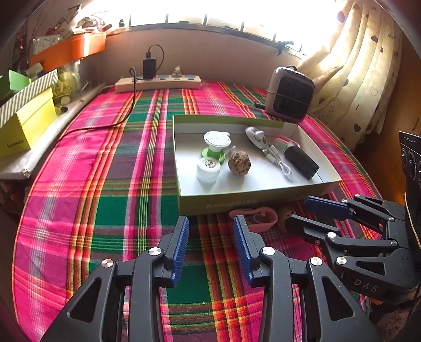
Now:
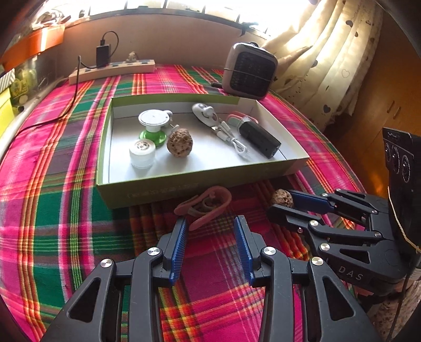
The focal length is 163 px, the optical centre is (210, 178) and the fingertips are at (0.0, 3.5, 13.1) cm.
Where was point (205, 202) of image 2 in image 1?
[256, 217]
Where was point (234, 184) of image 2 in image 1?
[282, 202]
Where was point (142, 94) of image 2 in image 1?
[197, 113]
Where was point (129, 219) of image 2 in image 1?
[197, 225]
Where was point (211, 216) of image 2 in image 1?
[258, 228]
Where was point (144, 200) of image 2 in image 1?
[212, 210]
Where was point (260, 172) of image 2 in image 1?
[303, 193]
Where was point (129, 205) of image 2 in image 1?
[199, 214]
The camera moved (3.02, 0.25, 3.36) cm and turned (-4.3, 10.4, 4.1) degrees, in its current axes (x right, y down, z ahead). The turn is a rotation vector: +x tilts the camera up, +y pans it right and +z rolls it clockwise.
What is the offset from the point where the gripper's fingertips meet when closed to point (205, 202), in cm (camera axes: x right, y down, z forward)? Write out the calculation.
Match in image 1: (256, 217)
Lens distortion: too large to triangulate
Depth ≈ 13.7 cm
Right of the camera = (x − centre x) × depth ÷ focal length = (205 − 210) × 13.7 ÷ 163 = -0.4 cm
Down from the camera = (y − centre y) × depth ÷ focal length = (202 − 178) × 13.7 ÷ 163 = 2.0 cm
From the fingertips = (right, down, depth) − fingertips = (-0.4, 2.0, 13.7) − (0.0, 3.5, 13.1) = (-0.4, -1.5, 0.6) cm
Would closing now pinch that exact spot? maybe
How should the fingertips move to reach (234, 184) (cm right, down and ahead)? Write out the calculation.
Match in image 1: (282, 202)
Lens distortion: too large to triangulate
Depth ≈ 16.0 cm
Right of the camera = (x − centre x) × depth ÷ focal length = (234 − 210) × 16.0 ÷ 163 = 2.4 cm
Down from the camera = (y − centre y) × depth ÷ focal length = (184 − 178) × 16.0 ÷ 163 = 0.6 cm
From the fingertips = (right, down, depth) − fingertips = (2.4, 0.6, 16.0) − (0.0, 3.5, 13.1) = (2.4, -2.9, 2.9) cm
Would closing now pinch that exact spot? no
